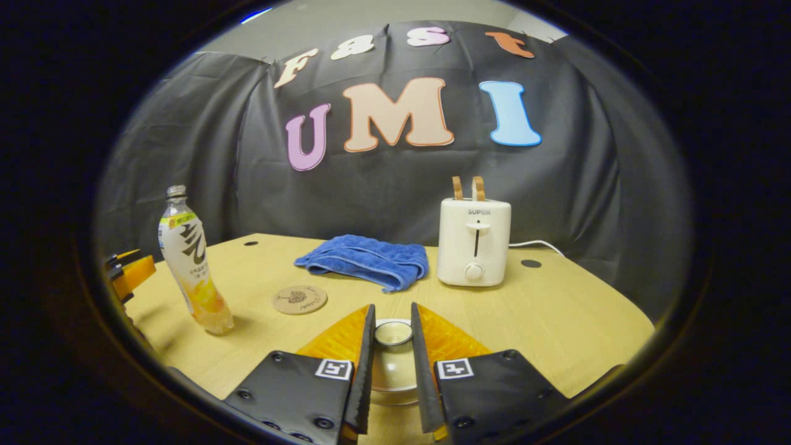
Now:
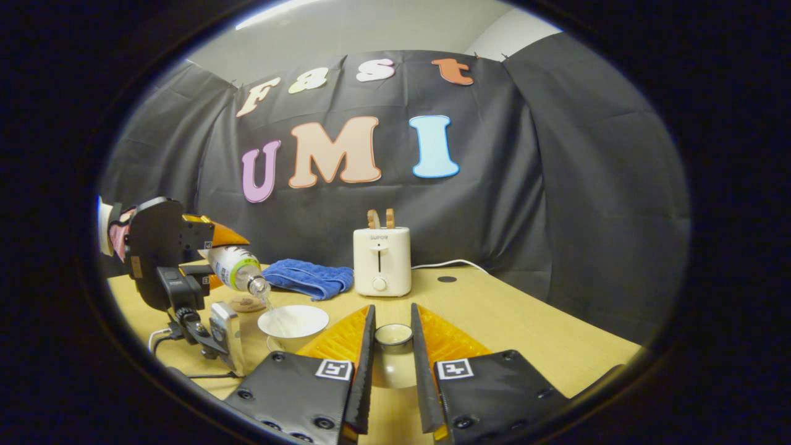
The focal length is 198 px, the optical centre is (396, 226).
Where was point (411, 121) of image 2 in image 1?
[482, 85]
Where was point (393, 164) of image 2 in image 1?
[467, 128]
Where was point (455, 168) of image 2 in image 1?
[537, 138]
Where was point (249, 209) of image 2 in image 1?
[296, 179]
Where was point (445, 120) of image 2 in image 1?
[518, 87]
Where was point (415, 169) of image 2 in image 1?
[493, 135]
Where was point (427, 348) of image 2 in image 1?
on the gripper
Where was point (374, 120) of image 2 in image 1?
[440, 81]
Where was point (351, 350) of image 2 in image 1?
on the gripper
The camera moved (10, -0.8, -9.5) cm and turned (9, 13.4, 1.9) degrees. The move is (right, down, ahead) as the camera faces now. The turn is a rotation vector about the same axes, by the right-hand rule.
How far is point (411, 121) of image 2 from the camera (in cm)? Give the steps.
Match in image 1: (482, 85)
Lens distortion: too large to triangulate
Estimated depth ≈ 72.1 cm
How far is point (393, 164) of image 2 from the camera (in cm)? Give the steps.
Match in image 1: (467, 128)
Lens distortion: too large to triangulate
Estimated depth ≈ 73.9 cm
